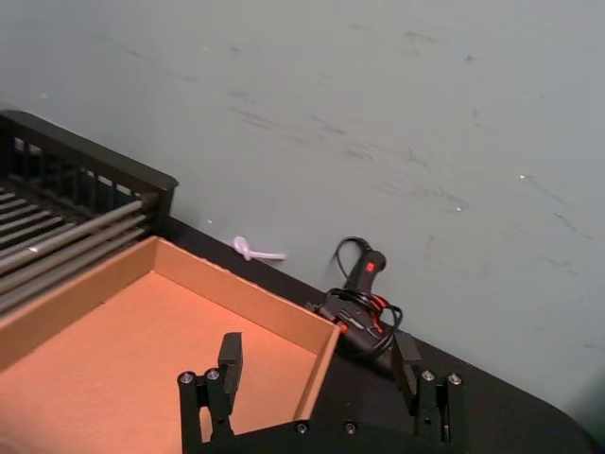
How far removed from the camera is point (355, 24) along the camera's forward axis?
13.71 inches

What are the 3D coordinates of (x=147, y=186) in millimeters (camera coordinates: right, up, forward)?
(-151, 44, 358)

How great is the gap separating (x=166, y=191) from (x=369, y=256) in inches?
8.45

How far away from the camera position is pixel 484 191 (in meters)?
0.359

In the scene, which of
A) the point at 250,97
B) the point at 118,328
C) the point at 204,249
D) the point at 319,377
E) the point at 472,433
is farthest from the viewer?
the point at 204,249

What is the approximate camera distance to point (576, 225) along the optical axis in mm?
342

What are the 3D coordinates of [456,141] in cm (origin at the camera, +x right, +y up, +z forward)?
(14.4, 8.7, 35.3)

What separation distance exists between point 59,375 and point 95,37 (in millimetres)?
397

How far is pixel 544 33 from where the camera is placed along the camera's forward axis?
304 mm

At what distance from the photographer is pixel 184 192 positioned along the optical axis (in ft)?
1.569

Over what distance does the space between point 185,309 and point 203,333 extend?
3.3 cm

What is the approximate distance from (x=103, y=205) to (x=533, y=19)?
0.443 meters

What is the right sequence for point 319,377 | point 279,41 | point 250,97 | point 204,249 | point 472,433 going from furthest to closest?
point 204,249 > point 250,97 > point 279,41 > point 472,433 > point 319,377

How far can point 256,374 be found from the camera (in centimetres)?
31.0

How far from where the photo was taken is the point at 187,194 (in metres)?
0.478

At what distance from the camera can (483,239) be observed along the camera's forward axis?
374mm

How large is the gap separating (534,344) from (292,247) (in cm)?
28.4

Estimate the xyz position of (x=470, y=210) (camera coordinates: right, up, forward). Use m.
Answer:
(0.164, 0.022, 0.369)

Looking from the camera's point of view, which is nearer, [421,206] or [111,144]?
[421,206]

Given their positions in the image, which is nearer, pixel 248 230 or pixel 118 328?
pixel 118 328

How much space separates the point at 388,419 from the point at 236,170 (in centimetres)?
30.5

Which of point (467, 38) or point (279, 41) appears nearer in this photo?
point (467, 38)

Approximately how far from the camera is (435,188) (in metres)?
0.373
